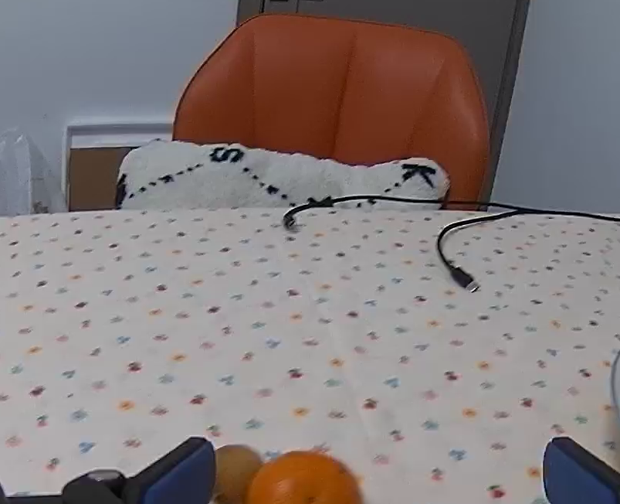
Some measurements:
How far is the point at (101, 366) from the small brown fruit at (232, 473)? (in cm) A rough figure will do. The distance is about 12 cm.
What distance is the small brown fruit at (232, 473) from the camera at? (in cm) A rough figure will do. Its depth is about 21 cm.
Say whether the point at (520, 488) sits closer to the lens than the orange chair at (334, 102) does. Yes.
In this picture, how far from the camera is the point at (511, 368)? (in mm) It's about 319 mm away.
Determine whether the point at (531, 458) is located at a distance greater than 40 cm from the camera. No.
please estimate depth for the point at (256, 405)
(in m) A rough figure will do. Depth: 0.28 m.
